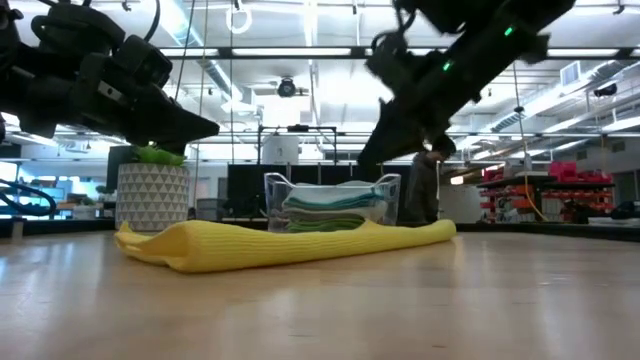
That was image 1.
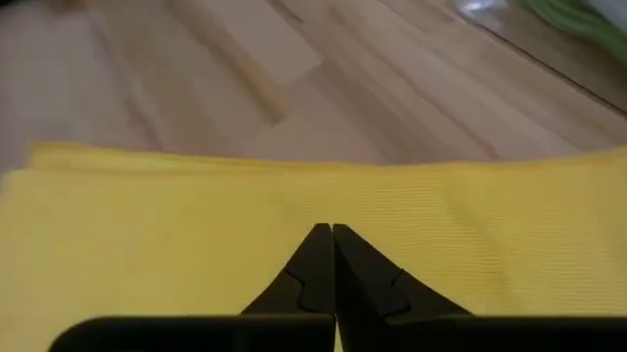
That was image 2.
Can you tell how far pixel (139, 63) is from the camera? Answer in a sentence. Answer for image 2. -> It's 300 millimetres away.
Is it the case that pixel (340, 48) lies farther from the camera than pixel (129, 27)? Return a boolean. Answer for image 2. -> False
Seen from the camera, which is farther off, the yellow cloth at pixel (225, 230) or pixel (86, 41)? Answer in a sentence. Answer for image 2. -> Pixel (86, 41) is farther.
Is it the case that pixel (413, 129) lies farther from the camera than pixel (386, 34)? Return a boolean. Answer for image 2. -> False
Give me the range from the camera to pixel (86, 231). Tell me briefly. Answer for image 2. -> 225 millimetres, roughly.
